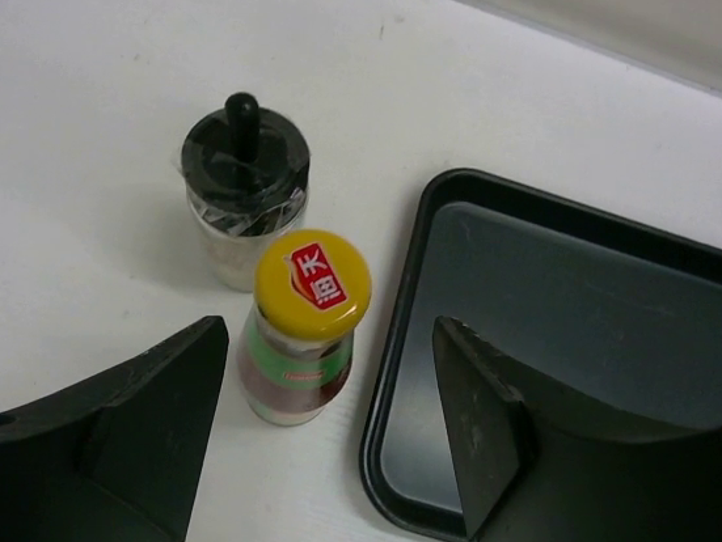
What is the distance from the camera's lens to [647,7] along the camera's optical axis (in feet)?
1.456

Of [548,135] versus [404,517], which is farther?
[548,135]

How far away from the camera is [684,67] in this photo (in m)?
0.480

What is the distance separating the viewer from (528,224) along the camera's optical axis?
15.15 inches

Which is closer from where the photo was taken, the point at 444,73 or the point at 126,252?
the point at 126,252

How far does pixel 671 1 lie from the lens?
0.434 m

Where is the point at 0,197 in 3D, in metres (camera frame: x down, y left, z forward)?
(-0.049, 0.236, 0.324)

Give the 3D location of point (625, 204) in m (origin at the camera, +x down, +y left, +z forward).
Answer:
(-0.053, -0.210, 0.411)

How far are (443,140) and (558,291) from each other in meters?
0.143

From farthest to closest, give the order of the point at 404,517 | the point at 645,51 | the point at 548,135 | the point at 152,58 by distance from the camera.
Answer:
1. the point at 645,51
2. the point at 548,135
3. the point at 152,58
4. the point at 404,517

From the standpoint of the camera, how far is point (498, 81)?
0.434m

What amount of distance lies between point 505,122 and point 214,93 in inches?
9.11

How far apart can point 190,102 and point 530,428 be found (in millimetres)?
366

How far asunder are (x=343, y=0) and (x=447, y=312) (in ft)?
0.934

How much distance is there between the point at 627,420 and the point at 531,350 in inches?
11.38

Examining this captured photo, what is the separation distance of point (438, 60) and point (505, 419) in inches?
15.82

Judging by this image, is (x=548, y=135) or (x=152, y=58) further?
(x=548, y=135)

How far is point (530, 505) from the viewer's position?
0.075 metres

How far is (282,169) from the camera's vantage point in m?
0.242

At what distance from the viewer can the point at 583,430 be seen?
6.7 cm

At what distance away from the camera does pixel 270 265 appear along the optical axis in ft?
0.459

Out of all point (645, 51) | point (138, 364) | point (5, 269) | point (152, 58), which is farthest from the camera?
point (645, 51)

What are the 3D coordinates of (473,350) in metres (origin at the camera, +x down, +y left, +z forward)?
(0.018, -0.025, 0.115)
